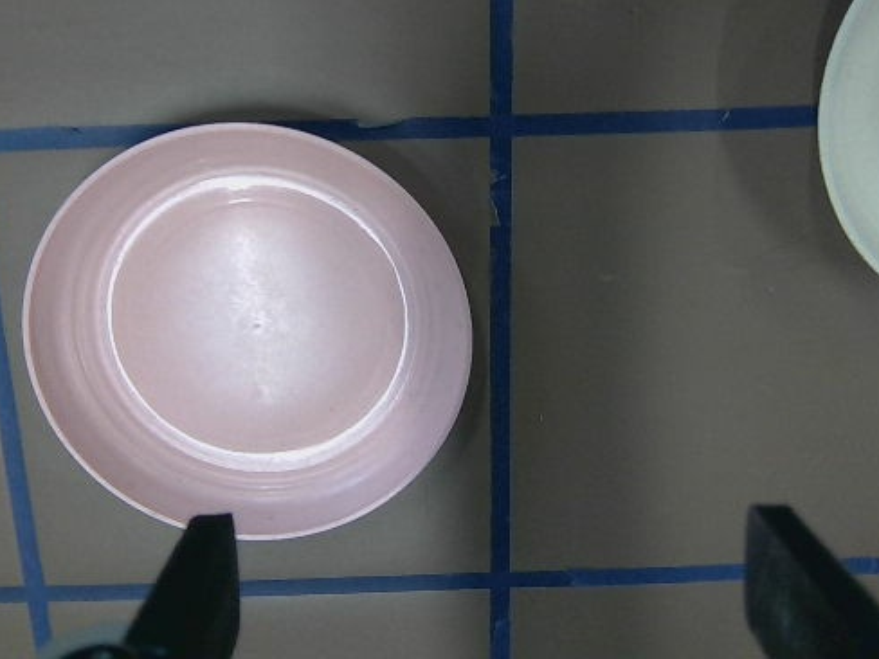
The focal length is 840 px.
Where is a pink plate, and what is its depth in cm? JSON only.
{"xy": [249, 326], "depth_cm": 40.3}
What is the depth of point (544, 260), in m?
0.40
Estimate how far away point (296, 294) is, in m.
0.40
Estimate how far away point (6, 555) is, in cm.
43.6
